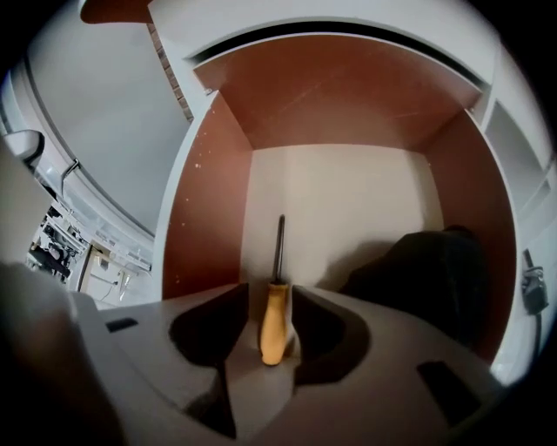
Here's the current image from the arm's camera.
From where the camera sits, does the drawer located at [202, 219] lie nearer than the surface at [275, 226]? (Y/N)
Y.
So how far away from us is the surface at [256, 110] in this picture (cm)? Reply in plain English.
The surface at [256, 110] lies at roughly 11.9 cm from the camera.
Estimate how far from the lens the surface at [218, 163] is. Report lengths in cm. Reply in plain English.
Measured from the camera, the surface at [218, 163] is 11.4 cm away.
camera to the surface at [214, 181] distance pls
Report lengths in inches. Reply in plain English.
Relative to the camera, the surface at [214, 181] sits at a depth of 4.4 in.
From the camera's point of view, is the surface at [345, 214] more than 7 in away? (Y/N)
N.
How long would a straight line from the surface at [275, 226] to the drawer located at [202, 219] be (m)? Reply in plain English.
Measured in 3D, the distance from the surface at [275, 226] to the drawer located at [202, 219] is 0.087 m.
